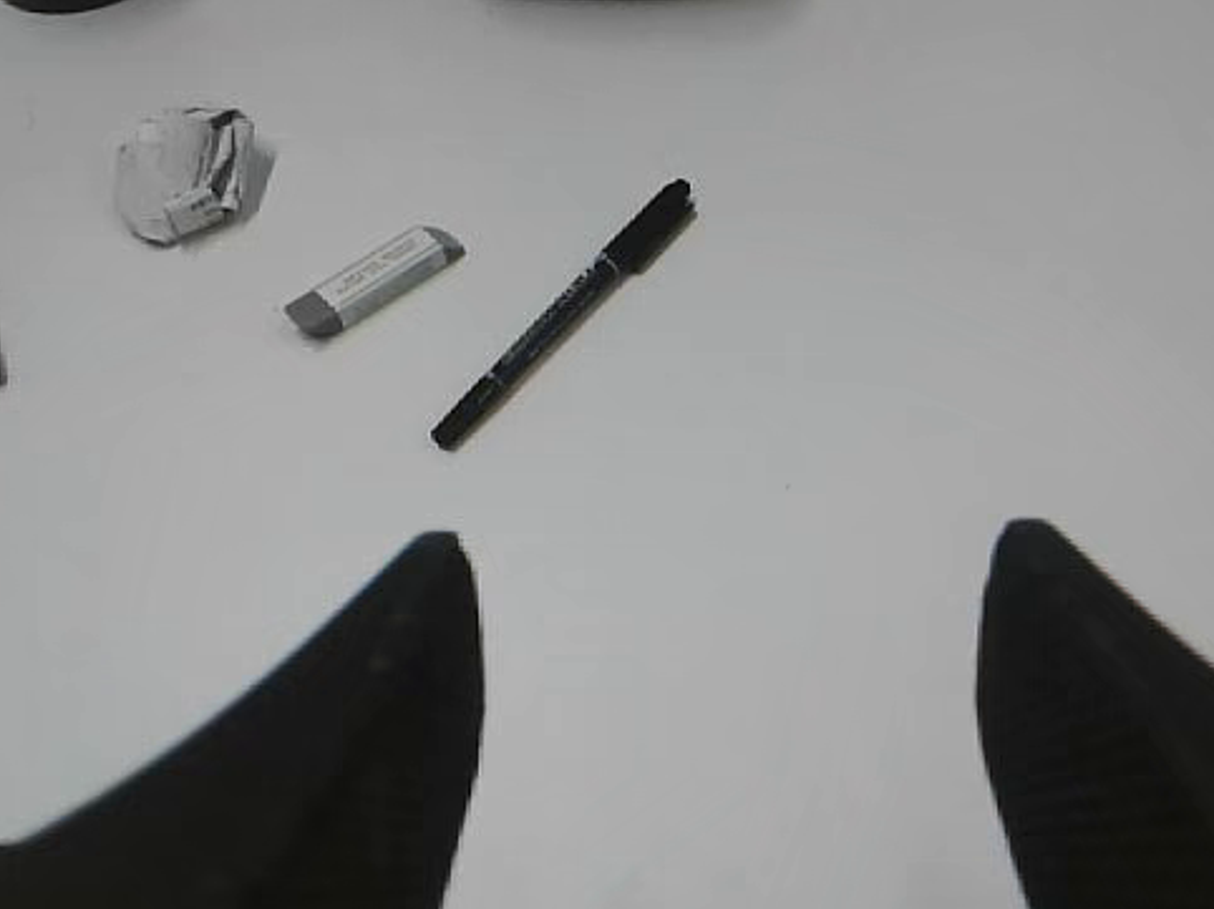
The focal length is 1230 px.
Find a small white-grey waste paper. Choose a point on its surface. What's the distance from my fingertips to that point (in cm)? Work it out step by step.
Where the fingertips would meet: at (738, 625), depth ≈ 12.1 cm
Small white-grey waste paper: at (182, 159), depth ≈ 45.0 cm
Ahead = object depth - fingertip depth = 45.0 - 12.1 = 32.9 cm
Right of the fingertips ≈ -20.4 cm
Down from the fingertips ≈ -10.0 cm
Straight-line distance = √(ahead² + right² + down²) = √(32.9² + (-20.4)² + (-10.0)²) = 40.0 cm
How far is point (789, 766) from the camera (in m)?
0.339
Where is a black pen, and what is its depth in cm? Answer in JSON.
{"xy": [648, 235], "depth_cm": 44.8}
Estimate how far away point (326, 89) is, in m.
0.505
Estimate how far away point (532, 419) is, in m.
0.408
